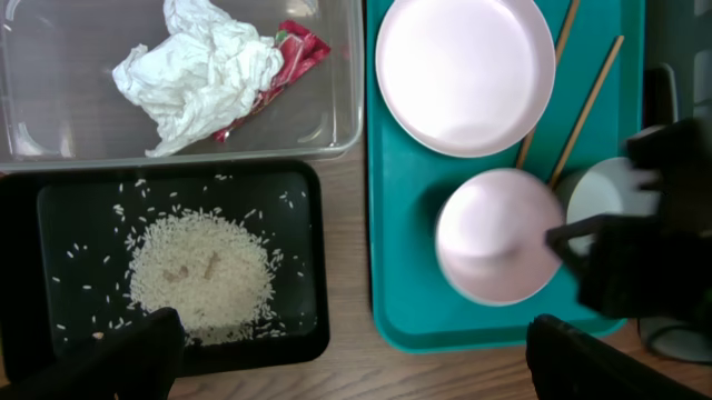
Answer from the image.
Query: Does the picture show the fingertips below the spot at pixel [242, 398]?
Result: No.
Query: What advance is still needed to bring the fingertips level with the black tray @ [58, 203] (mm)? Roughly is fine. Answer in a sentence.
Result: Depth-wise, along the approach, the black tray lies in front of the fingers by 223 mm.
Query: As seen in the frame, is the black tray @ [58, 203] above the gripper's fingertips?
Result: Yes.
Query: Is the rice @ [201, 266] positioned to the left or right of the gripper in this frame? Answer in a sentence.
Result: The rice @ [201, 266] is positioned to the gripper's left.
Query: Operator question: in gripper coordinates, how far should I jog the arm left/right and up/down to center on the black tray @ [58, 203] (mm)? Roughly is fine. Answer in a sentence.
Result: In the gripper's own frame, pointing the fingers straight at the black tray @ [58, 203] calls for a shift of 275 mm left and 75 mm down.
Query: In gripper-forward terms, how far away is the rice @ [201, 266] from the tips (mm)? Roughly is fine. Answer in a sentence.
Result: The approach-axis offset between the TCP and the rice @ [201, 266] is 215 mm.
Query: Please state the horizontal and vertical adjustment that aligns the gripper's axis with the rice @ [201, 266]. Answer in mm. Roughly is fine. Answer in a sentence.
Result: The sideways and vertical offset from the gripper's axis to the rice @ [201, 266] is 150 mm left and 138 mm down.
